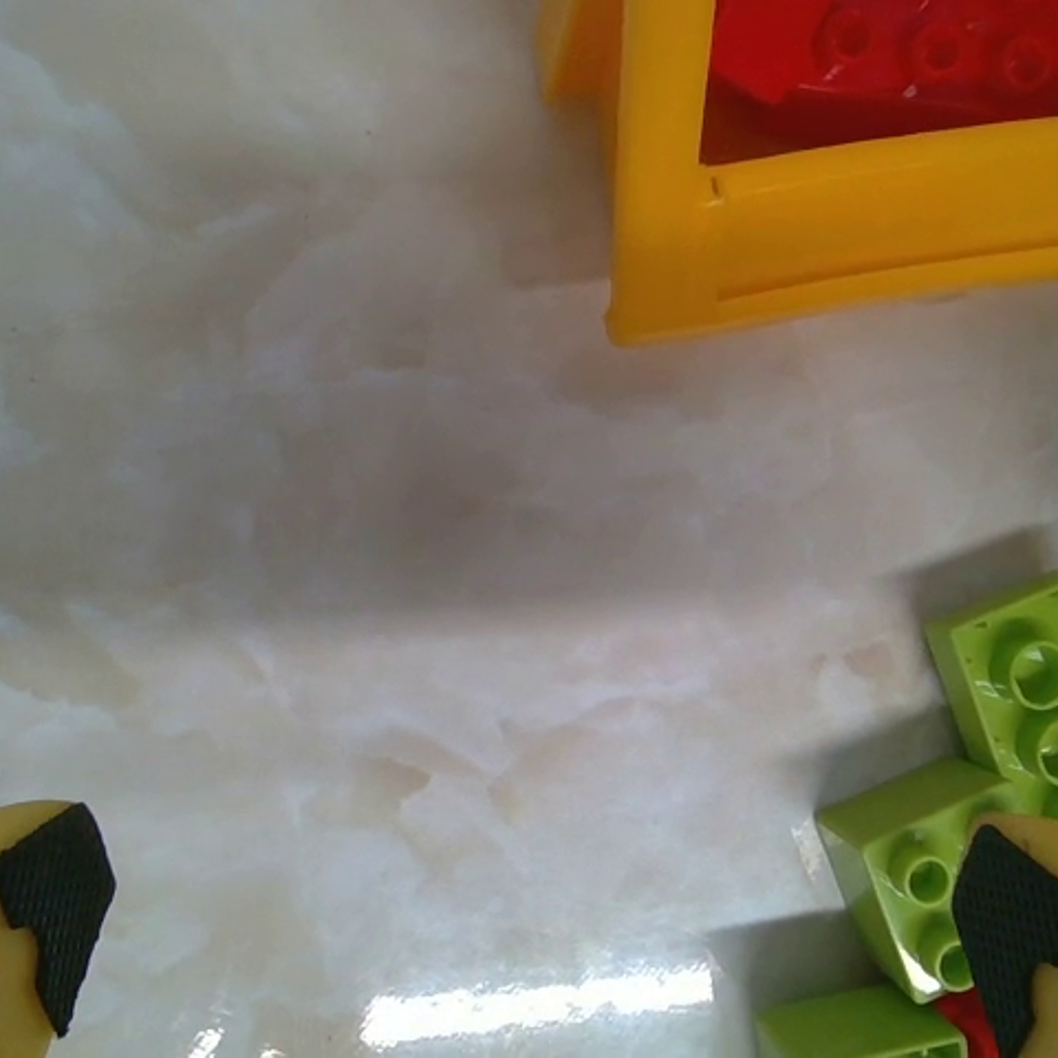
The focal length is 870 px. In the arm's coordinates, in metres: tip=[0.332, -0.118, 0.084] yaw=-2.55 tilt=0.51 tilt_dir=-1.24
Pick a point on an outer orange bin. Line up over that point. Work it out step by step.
Outer orange bin: at (787, 232)
Going straight down, the gripper lands at: (473, 729)
Gap right in the picture ~ 0.042 m
Gap up in the picture ~ 0.081 m
Picture right, in the arm's axes = (cos(yaw), sin(yaw)) = (cos(-2.55), sin(-2.55)) = (-0.830, -0.558)
Picture up, in the arm's axes = (-sin(yaw), cos(yaw)) = (0.558, -0.830)
Move = gap right * picture right + gap up * picture up = 0.042 * (-0.830, -0.558) + 0.081 * (0.558, -0.830) = (0.010, -0.091) m
Goal = tip + move = (0.332, -0.118) + (0.010, -0.091) = (0.342, -0.209) m
Length of the move = sqrt(0.010**2 + (-0.091)**2) = 0.092 m
Lined up before the move (within 0.02 m)? 0.092 >= 0.02, so no
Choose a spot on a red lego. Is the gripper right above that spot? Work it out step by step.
Red lego: at (840, 67)
Going straight down, the gripper lands at: (473, 729)
Gap right in the picture ~ 0.060 m
Gap up in the picture ~ 0.118 m
Picture right, in the arm's axes = (cos(yaw), sin(yaw)) = (cos(-2.55), sin(-2.55)) = (-0.830, -0.558)
Picture up, in the arm's axes = (-sin(yaw), cos(yaw)) = (0.558, -0.830)
Move = gap right * picture right + gap up * picture up = 0.060 * (-0.830, -0.558) + 0.118 * (0.558, -0.830) = (0.016, -0.131) m
Goal = tip + move = (0.332, -0.118) + (0.016, -0.131) = (0.348, -0.249) m
Length of the move = sqrt(0.016**2 + (-0.131)**2) = 0.132 m
Lined up (within 0.02 m)? 0.132 >= 0.02, so no
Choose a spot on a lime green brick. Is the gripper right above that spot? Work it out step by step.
Lime green brick: at (1032, 666)
Going straight down, the gripper lands at: (473, 729)
Gap right in the picture ~ 0.107 m
Gap up in the picture ~ 0.012 m
Picture right, in the arm's axes = (cos(yaw), sin(yaw)) = (cos(-2.55), sin(-2.55)) = (-0.830, -0.558)
Picture up, in the arm's axes = (-sin(yaw), cos(yaw)) = (0.558, -0.830)
Move = gap right * picture right + gap up * picture up = 0.107 * (-0.830, -0.558) + 0.012 * (0.558, -0.830) = (-0.082, -0.070) m
Goal = tip + move = (0.332, -0.118) + (-0.082, -0.070) = (0.250, -0.188) m
Length of the move = sqrt((-0.082)**2 + (-0.070)**2) = 0.108 m
Lined up (within 0.02 m)? 0.108 >= 0.02, so no
